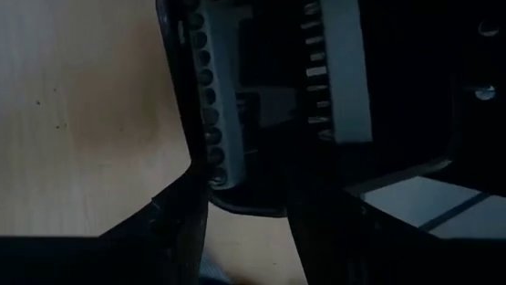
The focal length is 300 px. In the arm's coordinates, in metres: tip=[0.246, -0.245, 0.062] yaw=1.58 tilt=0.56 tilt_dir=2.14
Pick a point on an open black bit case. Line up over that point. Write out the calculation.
Open black bit case: pixel (287, 93)
Going straight down, the gripper lands at: (237, 170)
Gap right in the picture: about 0.036 m
Gap up in the picture: about 0.030 m
Picture right, in the arm's axes = (cos(yaw), sin(yaw)) = (cos(1.58), sin(1.58)) = (-0.009, 1.000)
Picture up, in the arm's axes = (-sin(yaw), cos(yaw)) = (-1.000, -0.009)
Move = gap right * picture right + gap up * picture up = 0.036 * (-0.009, 1.000) + 0.030 * (-1.000, -0.009) = (-0.030, 0.036) m
Goal = tip + move = (0.246, -0.245) + (-0.030, 0.036) = (0.216, -0.209) m
Length of the move = sqrt((-0.030)^2 + 0.036^2) = 0.047 m
Lined up to begin with (within 0.02 m)? 0.047 >= 0.02, so no
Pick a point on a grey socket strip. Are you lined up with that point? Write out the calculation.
Grey socket strip: pixel (219, 162)
Going straight down, the gripper lands at: (237, 170)
Gap right in the picture: about -0.007 m
Gap up in the picture: about 0.004 m
Picture right, in the arm's axes = (cos(yaw), sin(yaw)) = (cos(1.58), sin(1.58)) = (-0.009, 1.000)
Picture up, in the arm's axes = (-sin(yaw), cos(yaw)) = (-1.000, -0.009)
Move = gap right * picture right + gap up * picture up = -0.007 * (-0.009, 1.000) + 0.004 * (-1.000, -0.009) = (-0.004, -0.007) m
Goal = tip + move = (0.246, -0.245) + (-0.004, -0.007) = (0.242, -0.252) m
Length of the move = sqrt((-0.004)^2 + (-0.007)^2) = 0.008 m
Lined up (within 0.02 m)? 0.008 < 0.02, so yes
